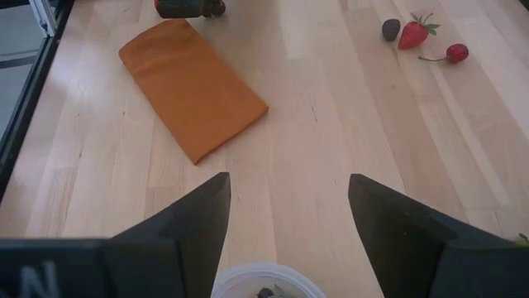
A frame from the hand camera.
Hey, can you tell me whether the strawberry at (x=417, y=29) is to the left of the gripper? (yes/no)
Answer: no
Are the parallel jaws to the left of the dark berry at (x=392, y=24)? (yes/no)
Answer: yes
